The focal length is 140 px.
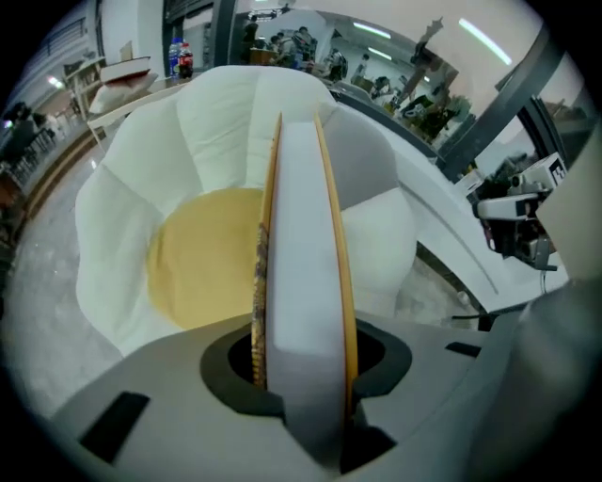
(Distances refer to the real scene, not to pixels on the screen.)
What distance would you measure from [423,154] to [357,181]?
622mm

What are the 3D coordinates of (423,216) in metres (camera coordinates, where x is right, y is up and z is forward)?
(0.554, 0.105, 0.528)

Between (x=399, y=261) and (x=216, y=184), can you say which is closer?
(x=399, y=261)

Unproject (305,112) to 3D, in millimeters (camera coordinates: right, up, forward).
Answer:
(8, 315, 281)

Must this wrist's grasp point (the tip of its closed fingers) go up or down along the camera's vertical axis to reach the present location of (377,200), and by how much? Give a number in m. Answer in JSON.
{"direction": "up", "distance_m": 0.143}

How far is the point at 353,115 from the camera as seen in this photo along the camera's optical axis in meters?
0.289

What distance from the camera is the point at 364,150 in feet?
0.943

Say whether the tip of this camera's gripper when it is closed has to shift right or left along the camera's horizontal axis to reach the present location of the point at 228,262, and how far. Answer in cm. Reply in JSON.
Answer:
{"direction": "left", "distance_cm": 15.8}

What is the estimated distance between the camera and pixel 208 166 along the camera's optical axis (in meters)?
0.326

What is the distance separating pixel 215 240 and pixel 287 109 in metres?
0.358

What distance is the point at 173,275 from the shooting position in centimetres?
23.3

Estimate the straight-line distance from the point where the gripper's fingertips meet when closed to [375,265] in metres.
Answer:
0.185

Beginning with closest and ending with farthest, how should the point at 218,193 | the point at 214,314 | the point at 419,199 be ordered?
1. the point at 214,314
2. the point at 218,193
3. the point at 419,199

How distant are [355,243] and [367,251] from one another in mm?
29

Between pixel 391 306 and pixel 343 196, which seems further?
pixel 343 196

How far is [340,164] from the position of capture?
0.999 feet

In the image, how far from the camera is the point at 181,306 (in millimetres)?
217

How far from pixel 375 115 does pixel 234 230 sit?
2.694 ft

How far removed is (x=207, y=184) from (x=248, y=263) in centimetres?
27.5

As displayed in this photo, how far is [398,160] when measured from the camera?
16.87 inches

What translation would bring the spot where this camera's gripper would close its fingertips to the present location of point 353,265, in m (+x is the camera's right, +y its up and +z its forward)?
(0.085, 0.006, 0.139)

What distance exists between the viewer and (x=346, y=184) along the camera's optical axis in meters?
0.311

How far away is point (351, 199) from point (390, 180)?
0.109 metres

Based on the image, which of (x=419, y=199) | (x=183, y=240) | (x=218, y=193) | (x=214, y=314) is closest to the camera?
(x=214, y=314)

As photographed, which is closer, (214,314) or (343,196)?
(214,314)

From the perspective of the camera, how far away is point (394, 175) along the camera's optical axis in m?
0.289

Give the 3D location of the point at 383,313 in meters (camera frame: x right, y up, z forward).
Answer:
(0.147, -0.132, 0.220)
